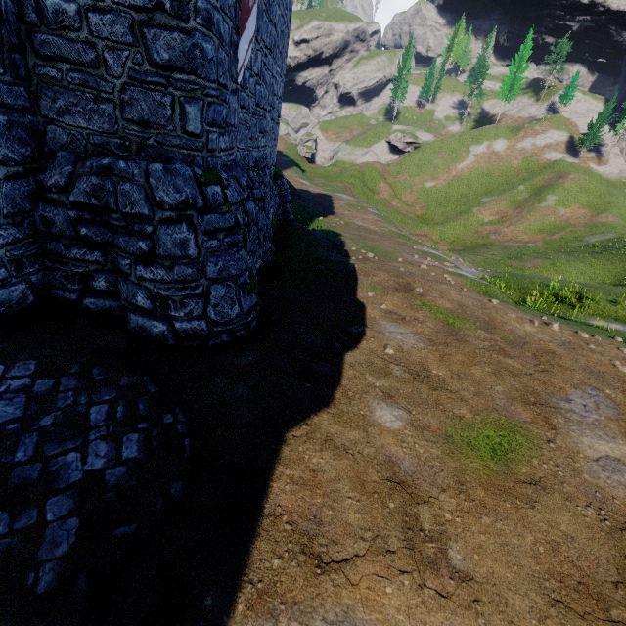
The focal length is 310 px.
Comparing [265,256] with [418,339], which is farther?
[265,256]

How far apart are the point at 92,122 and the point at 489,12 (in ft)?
371

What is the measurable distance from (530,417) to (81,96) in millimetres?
9291

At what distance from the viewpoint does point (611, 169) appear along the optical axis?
59312 mm

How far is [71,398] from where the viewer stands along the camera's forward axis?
4160mm

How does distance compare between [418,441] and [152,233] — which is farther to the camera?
[152,233]

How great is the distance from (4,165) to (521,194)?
67.8 metres

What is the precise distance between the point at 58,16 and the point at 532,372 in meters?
10.5

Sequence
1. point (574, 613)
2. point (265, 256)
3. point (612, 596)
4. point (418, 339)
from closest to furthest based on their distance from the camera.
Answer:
point (574, 613), point (612, 596), point (418, 339), point (265, 256)

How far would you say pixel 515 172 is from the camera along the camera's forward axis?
2413 inches

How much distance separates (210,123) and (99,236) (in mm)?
2734

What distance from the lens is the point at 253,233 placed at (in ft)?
25.8

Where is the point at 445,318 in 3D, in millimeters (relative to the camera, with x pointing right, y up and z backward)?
(3576, -145, -8445)

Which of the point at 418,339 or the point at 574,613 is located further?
the point at 418,339

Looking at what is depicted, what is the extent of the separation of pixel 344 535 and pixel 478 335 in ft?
20.8

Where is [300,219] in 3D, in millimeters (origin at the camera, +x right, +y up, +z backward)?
(-881, 6733, -22562)

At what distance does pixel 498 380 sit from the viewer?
643cm

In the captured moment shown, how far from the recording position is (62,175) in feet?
17.2

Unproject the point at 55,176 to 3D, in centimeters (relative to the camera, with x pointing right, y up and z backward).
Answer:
(-433, 229, -525)

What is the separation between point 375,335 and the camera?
22.8 ft

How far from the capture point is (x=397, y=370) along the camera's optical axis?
19.8 ft

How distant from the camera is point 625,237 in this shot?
131ft

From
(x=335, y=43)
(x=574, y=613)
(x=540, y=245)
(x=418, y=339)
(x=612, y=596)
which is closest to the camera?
(x=574, y=613)
